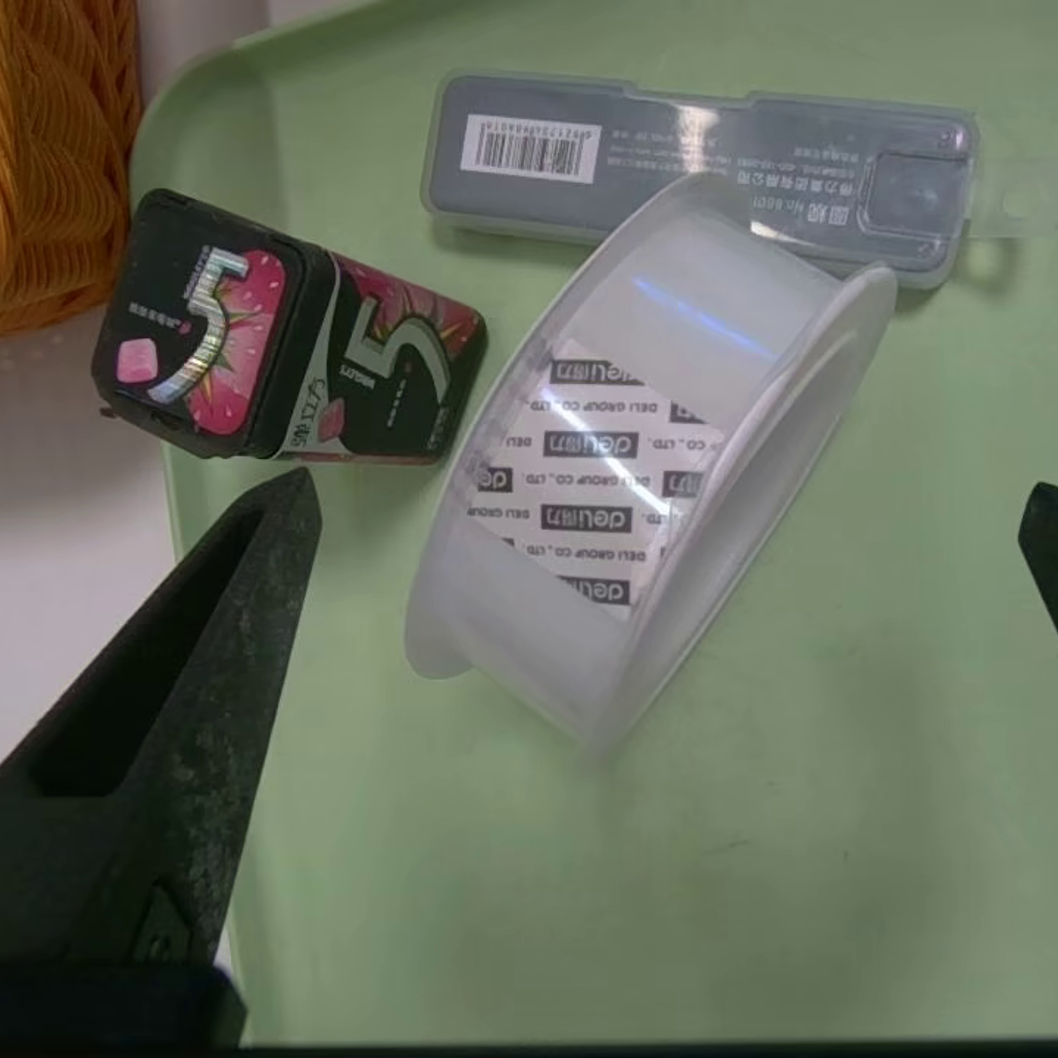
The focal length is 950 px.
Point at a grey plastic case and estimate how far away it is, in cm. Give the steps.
Location: (558, 149)
Endpoints: (433, 131), (968, 203)
Apparent span = √((968 - 433)² + (203 - 131)²) = 540 px
True span ≈ 12.5 cm
Distance from the camera = focal length · true span / apparent span = 950 · 12.5 / 540 = 22.0 cm
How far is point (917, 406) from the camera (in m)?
0.212
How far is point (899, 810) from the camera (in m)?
0.218
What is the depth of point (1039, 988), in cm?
21.1
